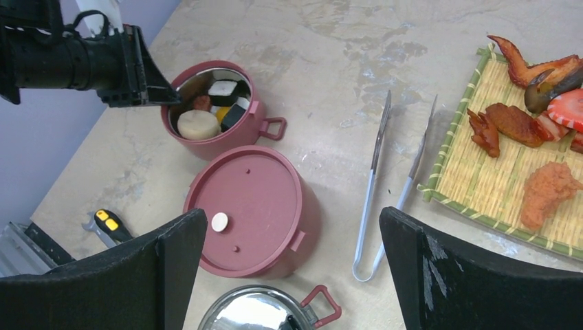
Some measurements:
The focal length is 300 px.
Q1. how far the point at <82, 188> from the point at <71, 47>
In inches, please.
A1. Around 14.0in.

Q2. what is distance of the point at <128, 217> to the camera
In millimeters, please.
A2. About 502mm from the camera.

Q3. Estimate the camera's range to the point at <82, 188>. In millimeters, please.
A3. Approximately 576mm.

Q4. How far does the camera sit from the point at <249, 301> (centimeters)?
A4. That's 33.4cm.

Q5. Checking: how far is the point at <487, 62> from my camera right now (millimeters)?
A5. 370mm, roughly.

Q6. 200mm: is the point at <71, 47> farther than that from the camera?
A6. Yes.

